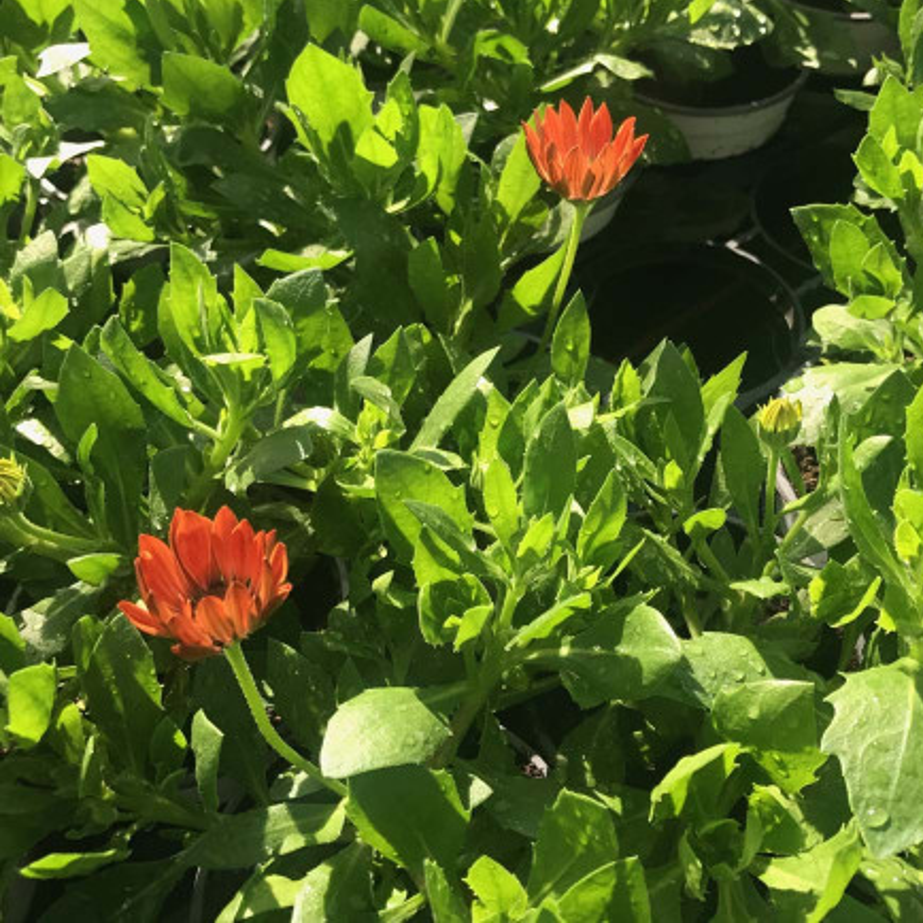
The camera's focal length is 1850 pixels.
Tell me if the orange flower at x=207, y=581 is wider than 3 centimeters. yes
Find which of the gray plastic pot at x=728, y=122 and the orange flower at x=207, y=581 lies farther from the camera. gray plastic pot
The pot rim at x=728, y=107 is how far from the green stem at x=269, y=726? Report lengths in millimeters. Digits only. 596
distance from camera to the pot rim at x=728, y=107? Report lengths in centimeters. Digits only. 113.6
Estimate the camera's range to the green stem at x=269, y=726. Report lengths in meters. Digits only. 0.665
